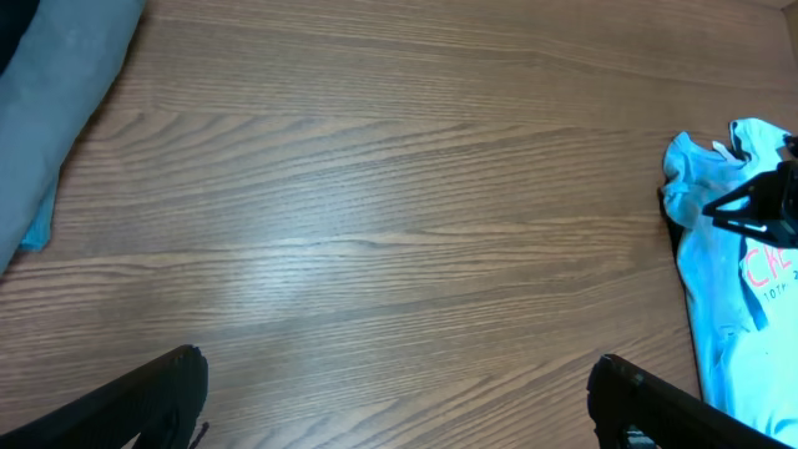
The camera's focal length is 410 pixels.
> How far ahead, along the approach direction, is the grey garment at (x=62, y=70) from the gripper fingers? Give it in centimetres.
Approx. 22.1 centimeters
> Should you shift left or right to be lined up with the grey garment at (x=62, y=70)?
Left
> In the wrist camera, up or down from the end effector centerline, how far is the grey garment at (x=62, y=70)? Give it in centimetres.
Up: 4.7 centimeters
